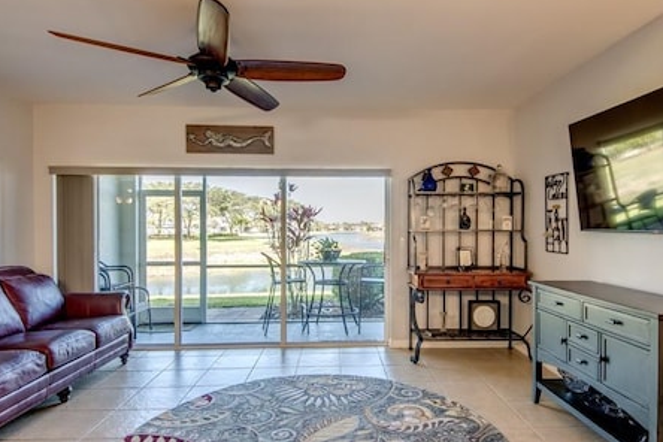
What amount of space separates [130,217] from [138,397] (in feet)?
7.48

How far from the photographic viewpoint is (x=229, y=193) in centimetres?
486

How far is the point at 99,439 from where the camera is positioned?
8.81 ft

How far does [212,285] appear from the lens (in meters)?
5.05

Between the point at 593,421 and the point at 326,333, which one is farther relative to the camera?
the point at 326,333

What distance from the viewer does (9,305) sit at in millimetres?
3627

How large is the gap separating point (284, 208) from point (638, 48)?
11.4 ft

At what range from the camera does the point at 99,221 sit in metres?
4.83

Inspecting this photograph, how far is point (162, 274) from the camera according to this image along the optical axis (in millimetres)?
4886

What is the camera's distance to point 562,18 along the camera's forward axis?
2588 millimetres

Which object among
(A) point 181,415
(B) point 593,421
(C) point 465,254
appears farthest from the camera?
(C) point 465,254

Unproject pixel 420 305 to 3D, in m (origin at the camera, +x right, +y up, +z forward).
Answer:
(1.03, -0.98, 4.67)

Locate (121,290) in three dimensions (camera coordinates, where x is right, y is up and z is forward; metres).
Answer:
(-2.43, -0.82, 4.94)

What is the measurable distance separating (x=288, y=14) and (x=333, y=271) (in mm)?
2977

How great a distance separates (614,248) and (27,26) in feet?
14.3

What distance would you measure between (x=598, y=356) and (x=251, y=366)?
2.98 m

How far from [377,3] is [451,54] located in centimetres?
94

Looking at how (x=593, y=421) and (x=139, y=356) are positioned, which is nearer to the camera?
(x=593, y=421)

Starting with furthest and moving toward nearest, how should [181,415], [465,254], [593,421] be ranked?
[465,254]
[181,415]
[593,421]

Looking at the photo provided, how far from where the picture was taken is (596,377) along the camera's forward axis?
237cm

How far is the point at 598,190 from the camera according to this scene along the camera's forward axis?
2.95 m

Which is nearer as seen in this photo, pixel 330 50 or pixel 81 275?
pixel 330 50

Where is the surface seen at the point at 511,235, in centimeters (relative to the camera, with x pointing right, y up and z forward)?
(204, -17, 455)
